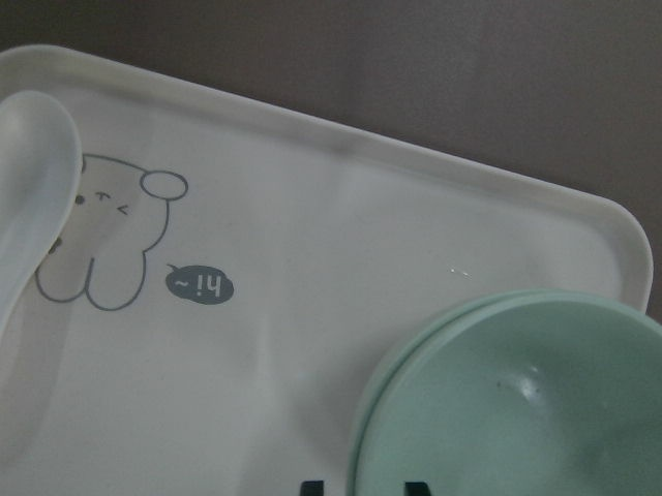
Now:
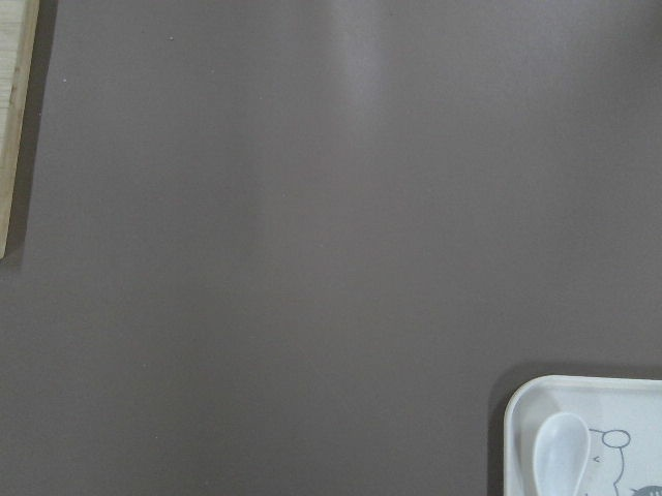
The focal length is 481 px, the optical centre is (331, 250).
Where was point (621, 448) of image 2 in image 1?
[168, 202]
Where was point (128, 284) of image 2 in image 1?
out of view
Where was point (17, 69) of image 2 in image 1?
out of view
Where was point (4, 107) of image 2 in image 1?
out of view
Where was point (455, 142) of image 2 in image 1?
out of view
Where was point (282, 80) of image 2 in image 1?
out of view
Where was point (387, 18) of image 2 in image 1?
out of view
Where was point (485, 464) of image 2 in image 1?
out of view
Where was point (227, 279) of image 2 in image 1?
out of view
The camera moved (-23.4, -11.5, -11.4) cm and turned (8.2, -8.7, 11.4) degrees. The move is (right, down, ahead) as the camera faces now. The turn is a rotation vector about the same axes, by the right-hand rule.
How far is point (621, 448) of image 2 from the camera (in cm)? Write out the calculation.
Same point in image 1: (168, 202)
Lens distortion: small
Without the rotation = (168, 202) rotated by (-8.2, 8.7, -11.4) degrees = (246, 296)
Shift in x = 246 - 621 = -375 px
Pixels from centre = 246 - 331 = -85 px
Depth = (focal length × move right - pixels from centre × move ahead) / shift = (481 × (-23.4) - (-85) × (-11.4)) / (-375) = (-11255.4 - 969) / (-375) = -12224.4 / (-375) = 32.6 cm
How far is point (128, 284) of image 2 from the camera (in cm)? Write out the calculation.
Same point in image 1: out of view, so can't triangulate
Depth ≈ 34.2 cm
